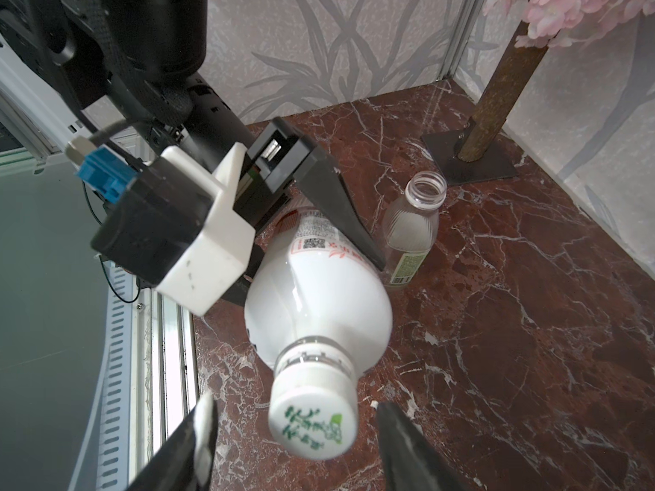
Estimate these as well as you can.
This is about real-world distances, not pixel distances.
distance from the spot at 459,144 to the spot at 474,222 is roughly 157 mm
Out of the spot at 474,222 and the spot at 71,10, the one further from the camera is the spot at 474,222.
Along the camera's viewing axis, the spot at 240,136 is 172 mm out.
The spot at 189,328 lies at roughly 419 mm from the camera.
